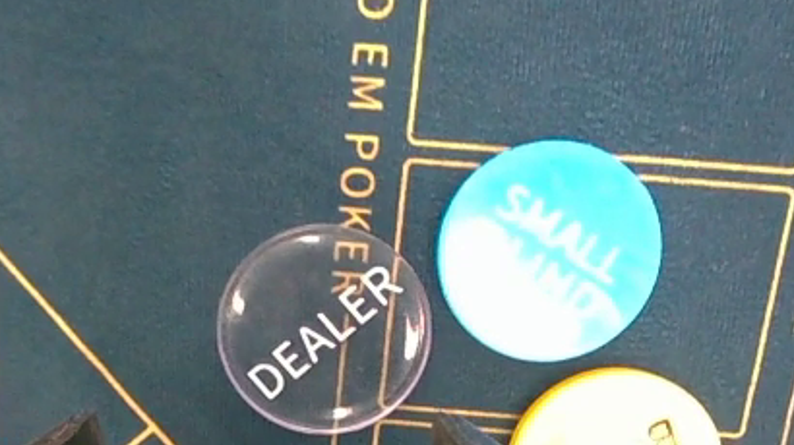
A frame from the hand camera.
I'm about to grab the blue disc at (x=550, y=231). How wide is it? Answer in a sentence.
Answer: To grasp the blue disc at (x=550, y=231), the gripper must open about 50 millimeters.
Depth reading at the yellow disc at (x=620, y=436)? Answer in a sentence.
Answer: From the viewpoint of this photo, the yellow disc at (x=620, y=436) is 179 millimeters away.
